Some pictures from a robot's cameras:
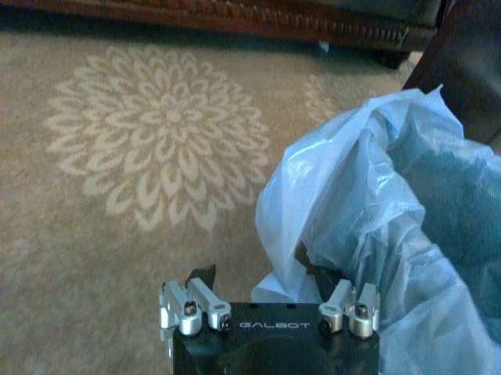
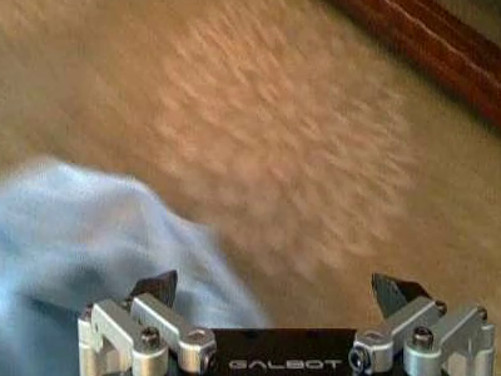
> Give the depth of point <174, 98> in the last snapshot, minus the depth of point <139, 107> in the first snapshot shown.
153 mm.
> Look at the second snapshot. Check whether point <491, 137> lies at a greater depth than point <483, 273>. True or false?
True.
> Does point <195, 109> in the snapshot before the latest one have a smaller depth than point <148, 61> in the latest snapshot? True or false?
True.
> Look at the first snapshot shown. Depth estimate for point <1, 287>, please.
308 mm.
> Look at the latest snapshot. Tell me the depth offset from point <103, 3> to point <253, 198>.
-109 mm.
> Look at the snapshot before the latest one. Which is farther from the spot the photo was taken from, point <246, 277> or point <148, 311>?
Point <246, 277>.
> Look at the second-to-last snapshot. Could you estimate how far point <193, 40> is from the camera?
736 mm.
